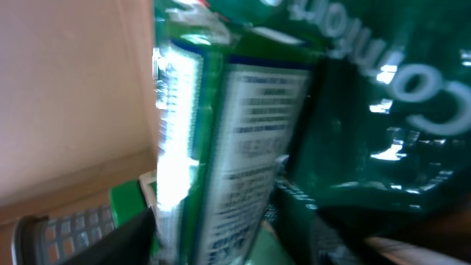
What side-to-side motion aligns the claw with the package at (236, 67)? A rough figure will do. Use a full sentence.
The TCP must translate sideways to align with the package at (236, 67), by 1 mm to the right.

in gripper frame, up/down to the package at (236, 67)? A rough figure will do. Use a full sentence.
Measured in the wrist cam image, the package at (236, 67)'s vertical distance from the end effector's aim line is 63 mm up.

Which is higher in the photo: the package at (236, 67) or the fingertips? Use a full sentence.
The package at (236, 67) is higher in the photo.

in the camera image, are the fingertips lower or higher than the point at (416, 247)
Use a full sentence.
In the camera image, the fingertips appear higher than the point at (416, 247).

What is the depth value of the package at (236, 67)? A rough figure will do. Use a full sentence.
The distance between the lens and the package at (236, 67) is 49 mm.

